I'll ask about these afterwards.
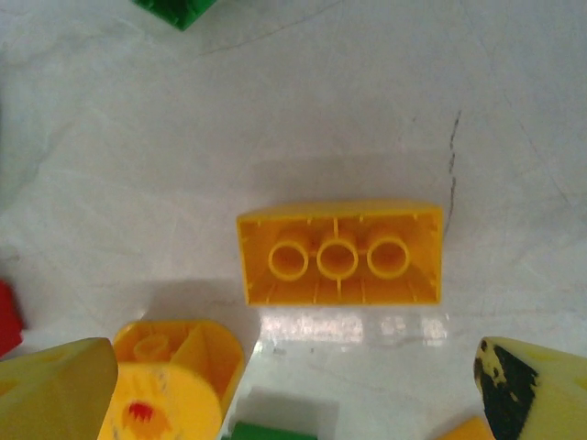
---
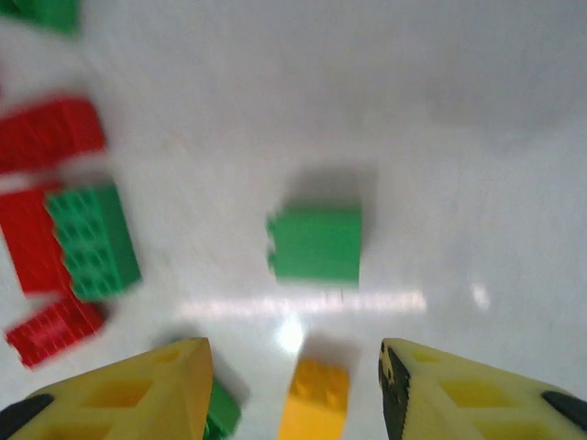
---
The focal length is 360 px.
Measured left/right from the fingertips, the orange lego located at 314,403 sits 1.1 cm to the right.
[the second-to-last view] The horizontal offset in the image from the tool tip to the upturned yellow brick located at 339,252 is 1.6 cm to the right.
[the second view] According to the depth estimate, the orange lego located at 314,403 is 18.1 cm from the camera.
